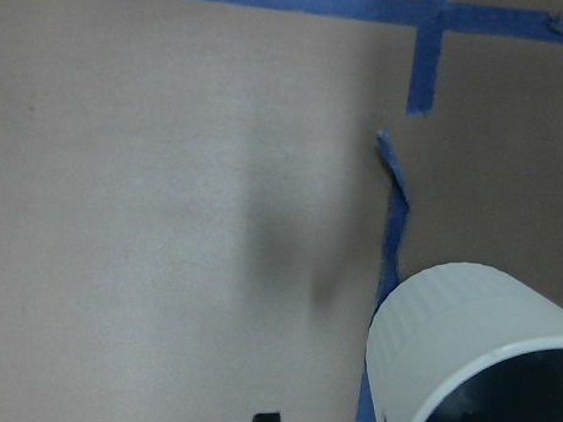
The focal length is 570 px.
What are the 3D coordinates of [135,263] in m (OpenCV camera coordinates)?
(-0.058, 0.021, 0.230)

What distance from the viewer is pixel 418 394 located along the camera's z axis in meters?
0.14

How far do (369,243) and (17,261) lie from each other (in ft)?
0.46

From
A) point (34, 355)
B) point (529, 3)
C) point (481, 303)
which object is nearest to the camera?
point (481, 303)

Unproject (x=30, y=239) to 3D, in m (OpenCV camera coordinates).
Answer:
(-0.098, 0.012, 0.230)

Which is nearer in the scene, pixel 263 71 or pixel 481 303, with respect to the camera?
pixel 481 303

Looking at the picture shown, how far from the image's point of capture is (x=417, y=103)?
0.707 feet

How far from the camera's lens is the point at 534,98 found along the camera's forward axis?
8.41 inches

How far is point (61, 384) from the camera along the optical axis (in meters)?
0.24

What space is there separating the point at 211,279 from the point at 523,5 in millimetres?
159

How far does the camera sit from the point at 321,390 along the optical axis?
23.7 centimetres

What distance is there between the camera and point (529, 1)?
208 millimetres

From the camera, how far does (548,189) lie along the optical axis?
219 mm

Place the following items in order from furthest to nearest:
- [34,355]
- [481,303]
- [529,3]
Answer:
[34,355], [529,3], [481,303]

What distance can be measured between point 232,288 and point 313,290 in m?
0.03

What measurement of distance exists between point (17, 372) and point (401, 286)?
161mm

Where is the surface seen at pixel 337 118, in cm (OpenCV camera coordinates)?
(2.2, -3.5, 21.8)

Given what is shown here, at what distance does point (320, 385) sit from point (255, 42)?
5.53 inches

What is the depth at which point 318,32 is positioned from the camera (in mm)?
213

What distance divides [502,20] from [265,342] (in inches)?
6.15

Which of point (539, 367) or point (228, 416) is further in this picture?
point (228, 416)

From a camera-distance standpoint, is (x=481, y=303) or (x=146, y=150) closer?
(x=481, y=303)

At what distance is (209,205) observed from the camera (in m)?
0.23
